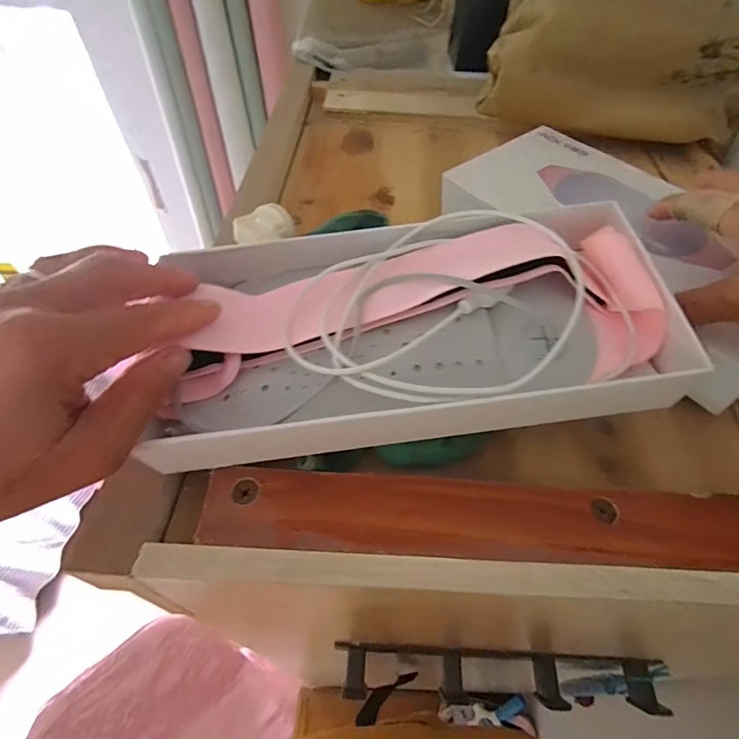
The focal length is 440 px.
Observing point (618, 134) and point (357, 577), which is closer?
point (357, 577)

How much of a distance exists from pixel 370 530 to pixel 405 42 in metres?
0.723

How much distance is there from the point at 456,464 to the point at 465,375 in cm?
6.9

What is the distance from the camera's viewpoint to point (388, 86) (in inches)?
22.55

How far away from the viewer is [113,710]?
40.18 inches

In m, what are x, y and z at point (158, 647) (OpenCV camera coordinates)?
(-0.491, 0.649, 1.053)

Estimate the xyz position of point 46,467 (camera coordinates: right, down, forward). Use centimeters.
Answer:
(-11.8, 3.6, 16.6)

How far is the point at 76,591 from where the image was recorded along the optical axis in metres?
1.861

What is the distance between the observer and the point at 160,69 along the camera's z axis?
0.931 metres

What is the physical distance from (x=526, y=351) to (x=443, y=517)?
9.5cm

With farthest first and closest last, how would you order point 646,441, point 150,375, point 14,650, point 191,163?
point 14,650 → point 191,163 → point 646,441 → point 150,375

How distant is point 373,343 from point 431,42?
0.663 metres

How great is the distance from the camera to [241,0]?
0.858m

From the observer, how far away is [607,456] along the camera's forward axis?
0.267 m

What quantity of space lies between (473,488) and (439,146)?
417mm

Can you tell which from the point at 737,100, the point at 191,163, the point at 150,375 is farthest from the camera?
the point at 191,163

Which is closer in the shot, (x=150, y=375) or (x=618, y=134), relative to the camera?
(x=150, y=375)

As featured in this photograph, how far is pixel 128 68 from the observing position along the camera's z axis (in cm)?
110.2

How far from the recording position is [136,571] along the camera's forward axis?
20.7cm

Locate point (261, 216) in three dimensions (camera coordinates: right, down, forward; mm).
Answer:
(-81, -117, 337)

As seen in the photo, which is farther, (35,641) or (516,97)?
(35,641)

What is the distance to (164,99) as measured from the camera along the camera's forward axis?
98.6cm

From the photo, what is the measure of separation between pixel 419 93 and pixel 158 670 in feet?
4.329
